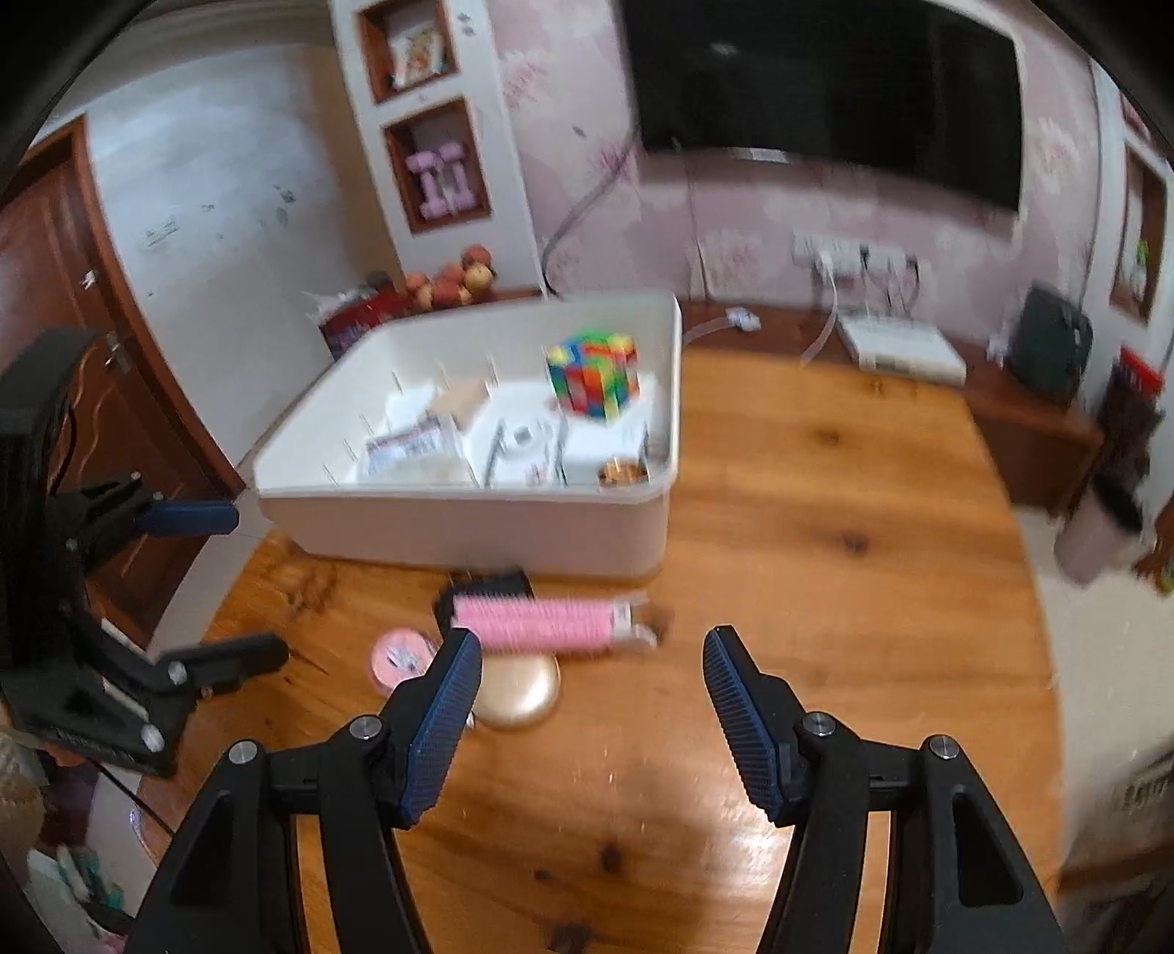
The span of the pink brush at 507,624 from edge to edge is 3 centimetres.
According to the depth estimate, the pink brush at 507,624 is 22 centimetres from the camera.
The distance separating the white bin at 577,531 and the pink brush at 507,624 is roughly 6 centimetres.
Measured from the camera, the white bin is 23 centimetres away.
